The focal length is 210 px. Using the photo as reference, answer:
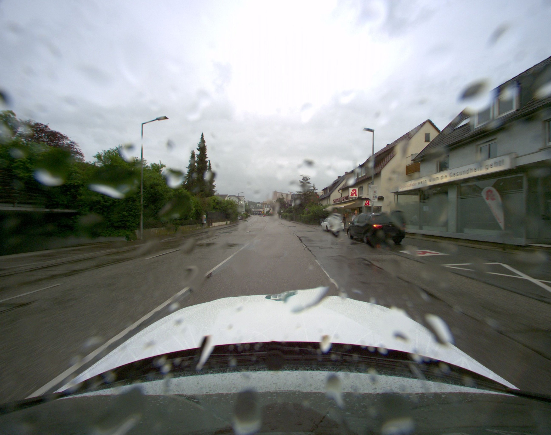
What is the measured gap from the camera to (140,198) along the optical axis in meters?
14.8

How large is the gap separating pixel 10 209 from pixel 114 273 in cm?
1023

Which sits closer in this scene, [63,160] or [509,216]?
[509,216]

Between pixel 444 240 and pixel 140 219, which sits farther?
pixel 140 219

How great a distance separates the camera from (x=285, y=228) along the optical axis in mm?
26324

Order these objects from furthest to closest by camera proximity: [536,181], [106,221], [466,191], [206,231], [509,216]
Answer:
[206,231]
[106,221]
[466,191]
[536,181]
[509,216]

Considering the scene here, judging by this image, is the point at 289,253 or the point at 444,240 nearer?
the point at 289,253

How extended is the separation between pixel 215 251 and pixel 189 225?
643 inches

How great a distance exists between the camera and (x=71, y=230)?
542 inches

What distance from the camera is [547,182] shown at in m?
8.79

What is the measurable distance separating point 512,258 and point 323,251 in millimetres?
5975

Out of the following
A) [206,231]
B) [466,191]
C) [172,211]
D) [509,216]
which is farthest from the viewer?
[206,231]

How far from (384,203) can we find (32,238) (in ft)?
95.8

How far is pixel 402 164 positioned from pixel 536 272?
66.0 feet

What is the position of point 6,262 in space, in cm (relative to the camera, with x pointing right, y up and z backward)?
(-943, -158, -713)

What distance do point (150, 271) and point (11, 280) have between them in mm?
3154

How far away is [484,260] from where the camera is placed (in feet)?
21.0

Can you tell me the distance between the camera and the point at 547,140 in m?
10.0

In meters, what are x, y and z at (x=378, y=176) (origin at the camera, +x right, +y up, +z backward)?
(11.15, 4.44, -23.09)

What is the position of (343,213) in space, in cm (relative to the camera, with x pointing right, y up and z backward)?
(910, 36, -2927)

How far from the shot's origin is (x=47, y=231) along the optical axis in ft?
44.5

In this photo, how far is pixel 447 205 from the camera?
11343 mm

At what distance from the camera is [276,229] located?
24998 mm
